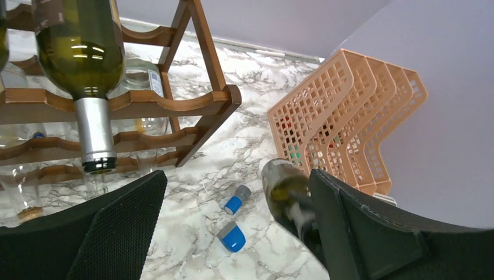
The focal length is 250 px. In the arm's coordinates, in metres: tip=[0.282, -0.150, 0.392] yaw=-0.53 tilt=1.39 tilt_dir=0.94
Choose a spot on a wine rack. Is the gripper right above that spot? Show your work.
Wine rack: pixel (43, 107)
Where the gripper would land: (137, 243)
Gap right in the image ≈ -0.132 m
Gap up in the image ≈ 0.081 m
Image right, in the arm's axes = (cos(yaw), sin(yaw)) = (cos(-0.53), sin(-0.53)) = (0.863, -0.506)
Image up, in the arm's axes = (-sin(yaw), cos(yaw)) = (0.506, 0.863)
Move = gap right × image right + gap up × image up = -0.132 × (0.863, -0.506) + 0.081 × (0.506, 0.863) = (-0.073, 0.137) m
New position = tip + move = (0.282, -0.150) + (-0.073, 0.137) = (0.209, -0.013) m
Length of the move = √((-0.073)² + 0.137²) = 0.155 m
Lined up (within 0.02 m)? 0.155 ≥ 0.02, so no
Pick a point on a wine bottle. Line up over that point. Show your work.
Wine bottle: pixel (77, 28)
Where the gripper would land: (137, 243)
Gap right in the image ≈ -0.123 m
Gap up in the image ≈ 0.145 m
Image right, in the arm's axes = (cos(yaw), sin(yaw)) = (cos(-0.53), sin(-0.53)) = (0.863, -0.506)
Image up, in the arm's axes = (-sin(yaw), cos(yaw)) = (0.506, 0.863)
Move = gap right × image right + gap up × image up = -0.123 × (0.863, -0.506) + 0.145 × (0.506, 0.863) = (-0.033, 0.187) m
New position = tip + move = (0.282, -0.150) + (-0.033, 0.187) = (0.249, 0.037) m
Length of the move = √((-0.033)² + 0.187²) = 0.190 m
Lined up to begin with (within 0.02 m)? 0.190 ≥ 0.02, so no
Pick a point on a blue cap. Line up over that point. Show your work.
Blue cap: pixel (230, 235)
Where the gripper would land: (137, 243)
Gap right in the image ≈ 0.171 m
Gap up in the image ≈ 0.021 m
Image right, in the arm's axes = (cos(yaw), sin(yaw)) = (cos(-0.53), sin(-0.53)) = (0.863, -0.506)
Image up, in the arm's axes = (-sin(yaw), cos(yaw)) = (0.506, 0.863)
Move = gap right × image right + gap up × image up = 0.171 × (0.863, -0.506) + 0.021 × (0.506, 0.863) = (0.158, -0.068) m
New position = tip + move = (0.282, -0.150) + (0.158, -0.068) = (0.440, -0.218) m
Length of the move = √(0.158² + (-0.068)²) = 0.172 m
Lined up to begin with (within 0.02 m)? 0.172 ≥ 0.02, so no
